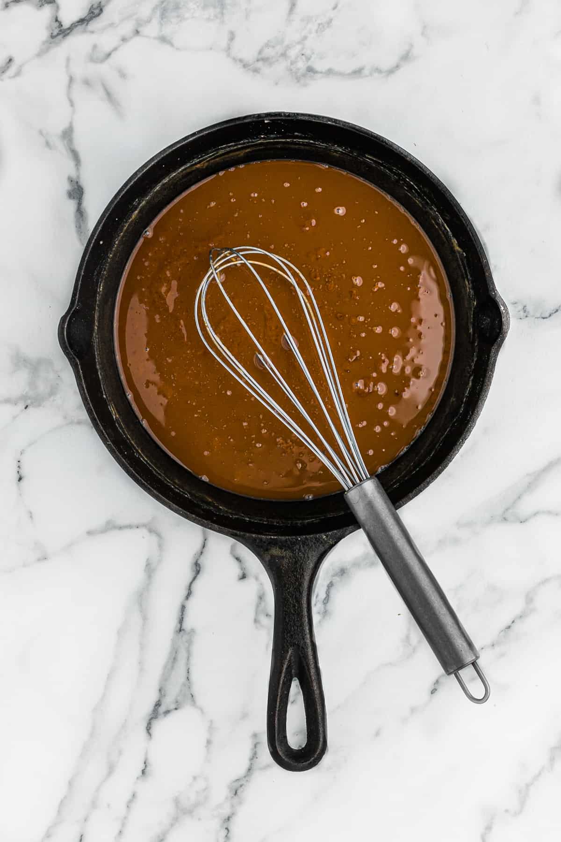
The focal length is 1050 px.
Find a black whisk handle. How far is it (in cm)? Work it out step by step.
Location: (414, 581)
Edges: (358, 485), (485, 700)
Apparent size = √((485 - 358)² + (700 - 485)²) = 250 px
Actual size ≈ 14.0 cm
Distance from the camera = focal length × actual size / apparent size = 1050 × 14.0 / 250 = 58.8 cm
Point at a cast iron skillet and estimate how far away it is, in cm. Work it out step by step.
Location: (251, 517)
Edges: (276, 113), (286, 765)
Apparent size = √((286 - 276)² + (765 - 113)²) = 652 px
Actual size ≈ 40.8 cm
Distance from the camera = focal length × actual size / apparent size = 1050 × 40.8 / 652 = 65.7 cm
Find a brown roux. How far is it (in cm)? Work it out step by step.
Location: (347, 292)
Edges: (128, 393), (435, 254)
Apparent size = √((435 - 128)² + (393 - 254)²) = 337 px
Actual size ≈ 21.1 cm
Distance from the camera = focal length × actual size / apparent size = 1050 × 21.1 / 337 = 65.7 cm
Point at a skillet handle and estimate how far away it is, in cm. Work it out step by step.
Location: (295, 644)
Edges: (293, 536), (297, 770)
Apparent size = √((297 - 293)² + (770 - 536)²) = 234 px
Actual size ≈ 14.1 cm
Distance from the camera = focal length × actual size / apparent size = 1050 × 14.1 / 234 = 63.3 cm
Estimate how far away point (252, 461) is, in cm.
66.5
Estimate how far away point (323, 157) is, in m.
0.670
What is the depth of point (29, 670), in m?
0.718
